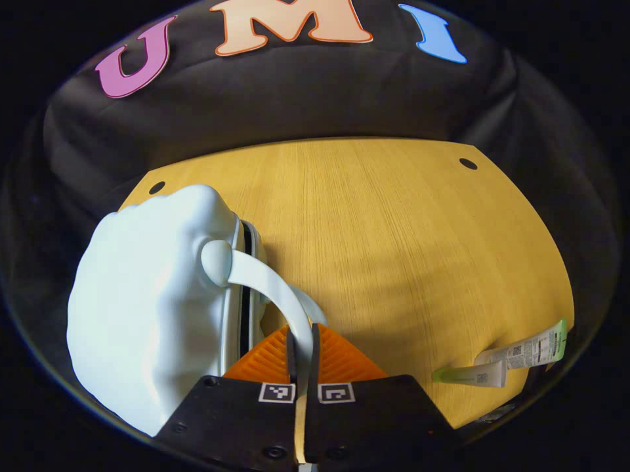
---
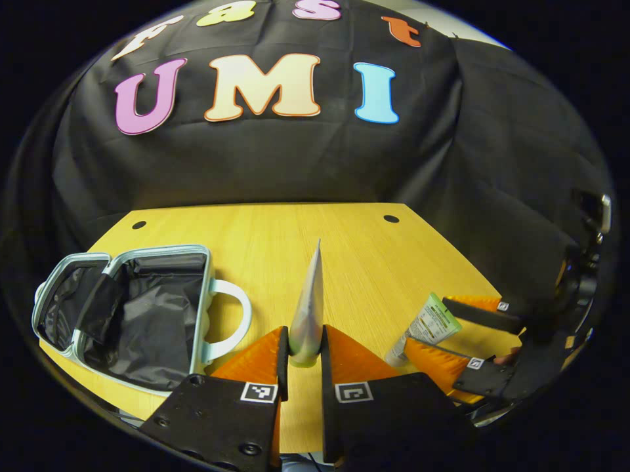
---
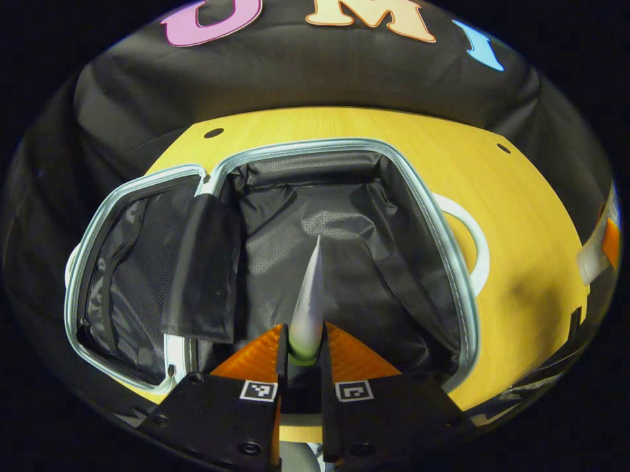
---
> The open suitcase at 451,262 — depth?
135 millimetres
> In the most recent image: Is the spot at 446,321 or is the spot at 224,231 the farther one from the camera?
The spot at 224,231
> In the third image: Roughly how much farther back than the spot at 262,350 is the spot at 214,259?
73 millimetres
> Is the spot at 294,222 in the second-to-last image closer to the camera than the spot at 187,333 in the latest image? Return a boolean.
False
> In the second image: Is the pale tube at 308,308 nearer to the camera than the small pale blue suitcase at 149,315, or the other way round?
The pale tube
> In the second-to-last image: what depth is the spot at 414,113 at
552 millimetres
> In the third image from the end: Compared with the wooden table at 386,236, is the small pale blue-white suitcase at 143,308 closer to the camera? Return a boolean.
True
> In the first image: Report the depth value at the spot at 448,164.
389 millimetres
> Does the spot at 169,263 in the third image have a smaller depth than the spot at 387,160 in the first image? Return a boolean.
True
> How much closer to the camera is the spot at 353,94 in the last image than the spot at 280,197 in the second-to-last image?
243 millimetres
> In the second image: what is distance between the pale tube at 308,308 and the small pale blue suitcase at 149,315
321 millimetres
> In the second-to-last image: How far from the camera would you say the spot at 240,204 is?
650 millimetres
